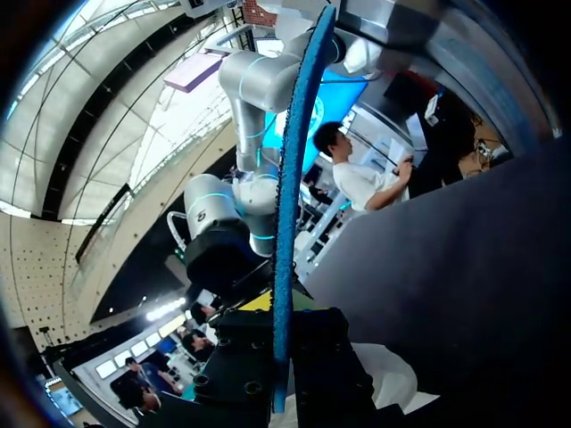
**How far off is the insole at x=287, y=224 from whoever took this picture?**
I'd say 0.060 metres.

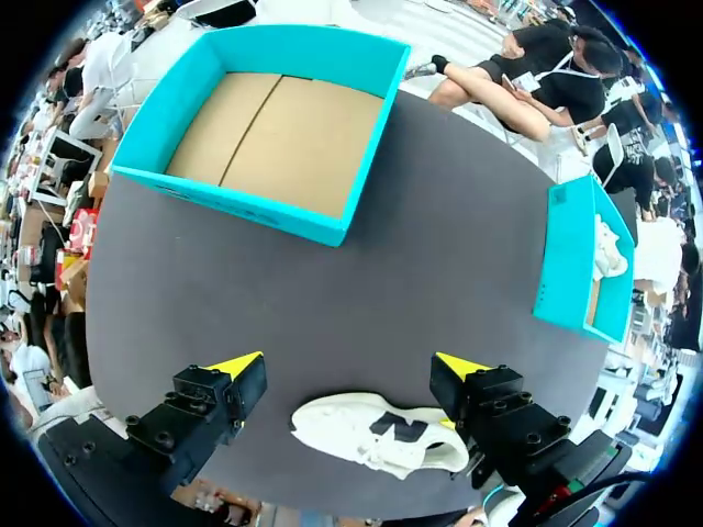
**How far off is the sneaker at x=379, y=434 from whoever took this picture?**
I'd say 0.269 metres.

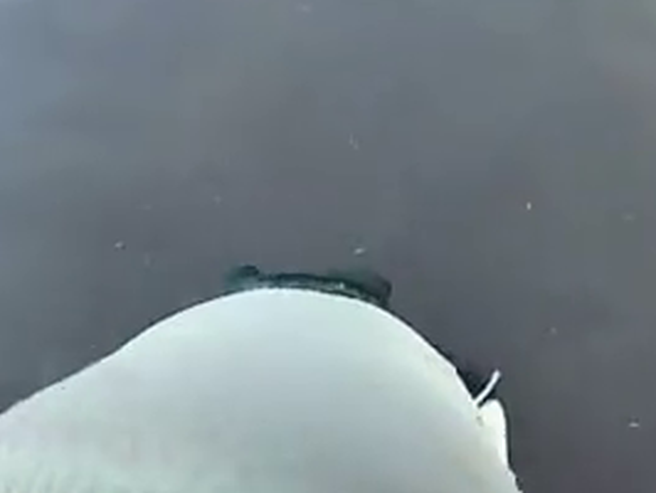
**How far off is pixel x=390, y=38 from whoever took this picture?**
I'd say 0.177 metres.

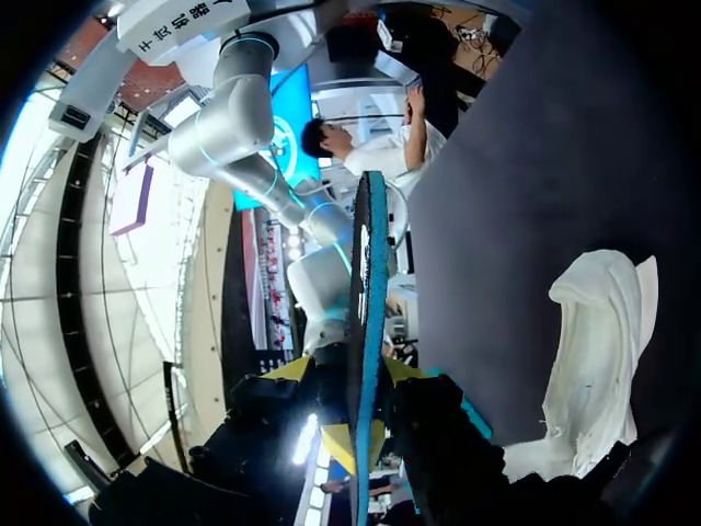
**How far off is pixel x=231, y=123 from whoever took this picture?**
I'd say 0.257 metres.

